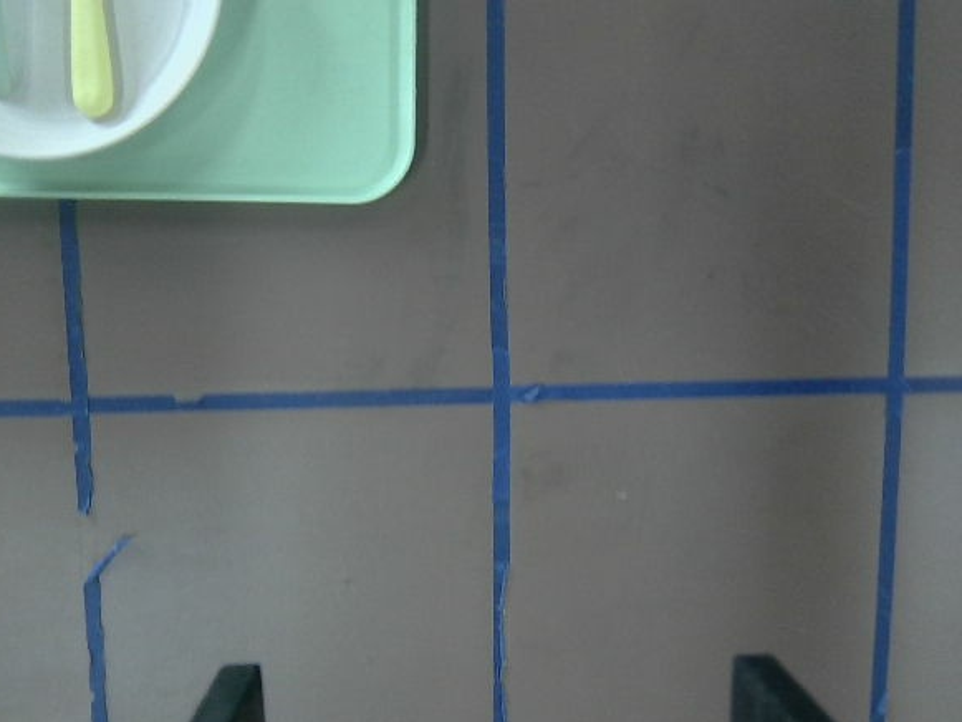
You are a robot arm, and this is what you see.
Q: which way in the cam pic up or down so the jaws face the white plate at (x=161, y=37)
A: up
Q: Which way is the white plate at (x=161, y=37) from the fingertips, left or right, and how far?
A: 163 millimeters left
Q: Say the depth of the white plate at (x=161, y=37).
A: 415 millimeters
